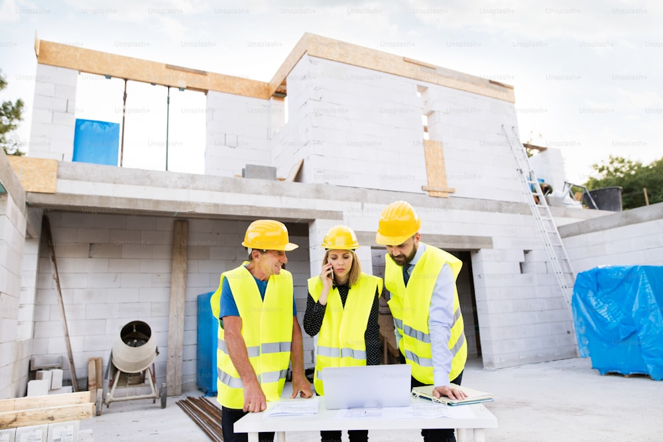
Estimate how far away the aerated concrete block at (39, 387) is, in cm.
521.9
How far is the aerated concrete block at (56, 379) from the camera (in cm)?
566.8
